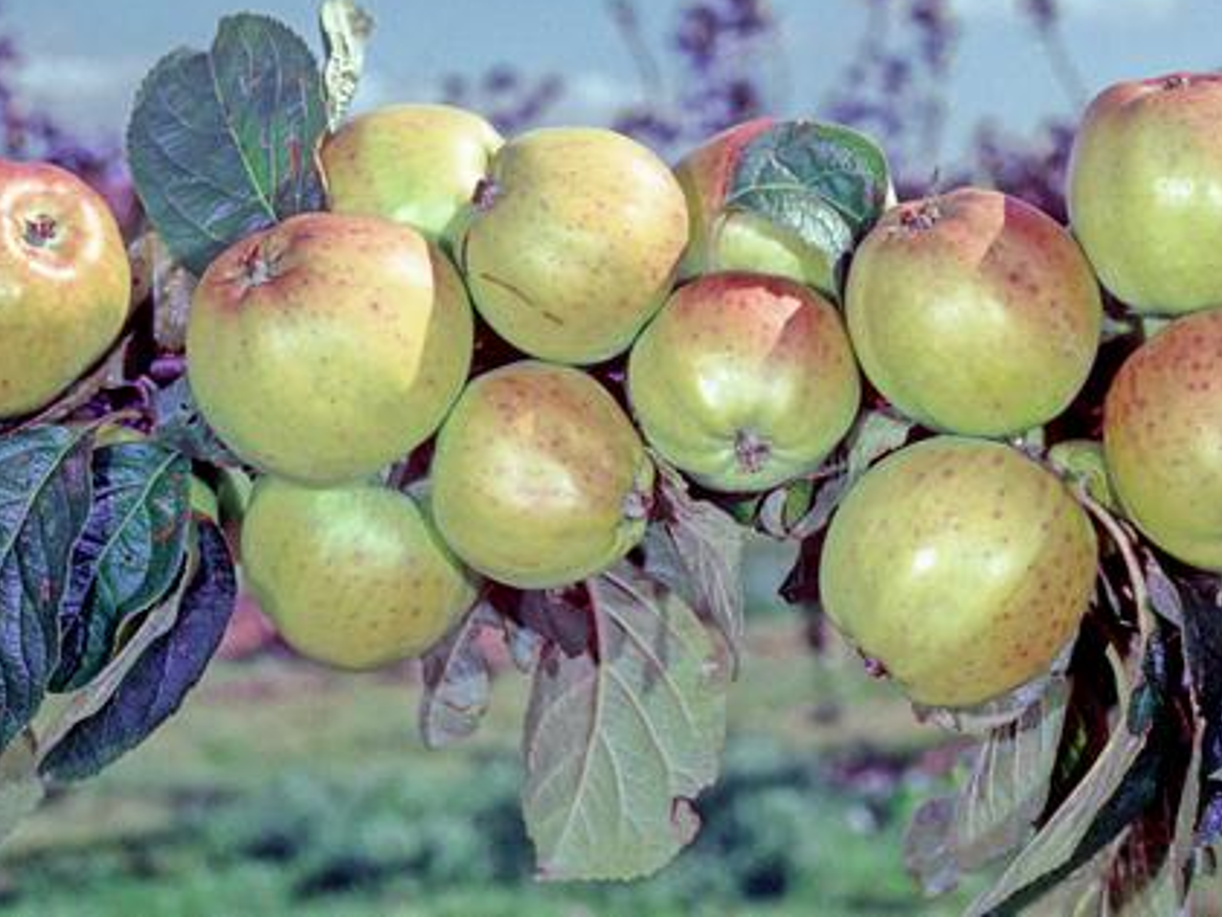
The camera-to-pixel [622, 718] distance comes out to 32.4 in.
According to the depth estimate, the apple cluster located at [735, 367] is 28.4 in from the camera.
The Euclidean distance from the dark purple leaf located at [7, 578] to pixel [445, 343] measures 4.8 in.
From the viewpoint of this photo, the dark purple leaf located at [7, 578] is 29.0 in away.
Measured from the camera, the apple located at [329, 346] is 28.1 in away.
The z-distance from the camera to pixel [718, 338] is 28.6 in.
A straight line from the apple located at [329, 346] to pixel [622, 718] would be 6.5 in long.
